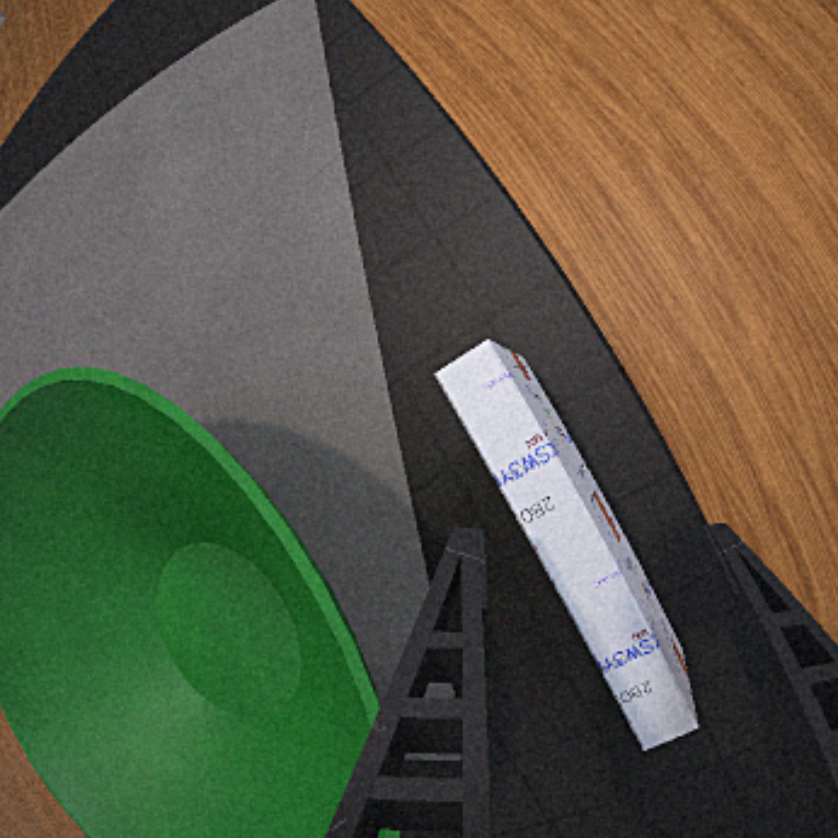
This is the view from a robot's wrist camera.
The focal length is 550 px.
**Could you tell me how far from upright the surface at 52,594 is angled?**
Around 45°

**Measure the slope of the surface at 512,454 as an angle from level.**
Around 0°

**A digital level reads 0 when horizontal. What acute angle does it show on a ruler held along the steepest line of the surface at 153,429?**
Around 50°

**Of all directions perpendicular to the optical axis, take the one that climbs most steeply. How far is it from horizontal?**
Around 20°

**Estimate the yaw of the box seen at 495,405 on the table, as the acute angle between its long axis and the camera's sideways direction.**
Around 59°

